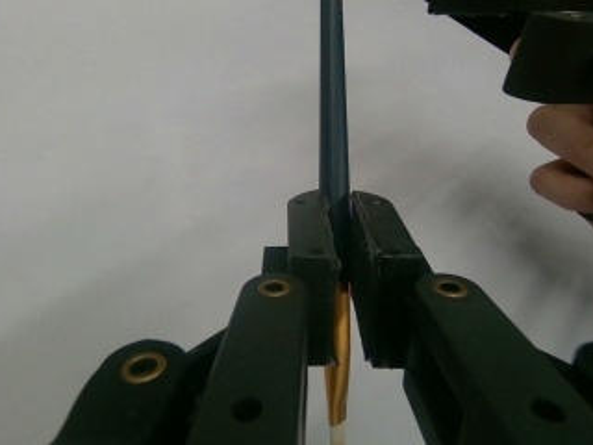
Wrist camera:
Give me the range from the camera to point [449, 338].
Its depth is about 2.4 inches.

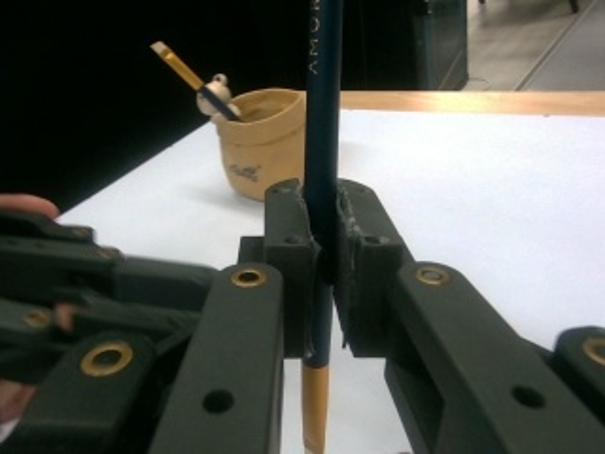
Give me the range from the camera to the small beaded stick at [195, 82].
Its depth is about 11.8 inches.

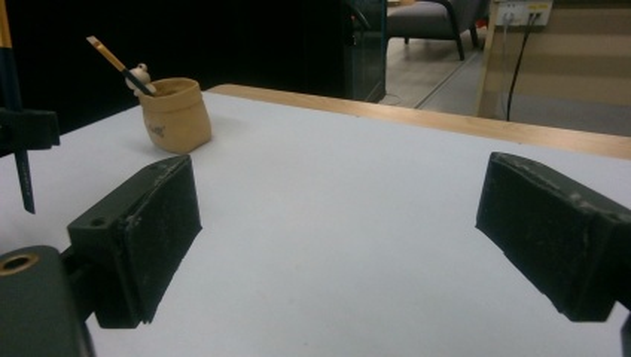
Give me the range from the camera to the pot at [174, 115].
Its depth is about 15.1 inches.

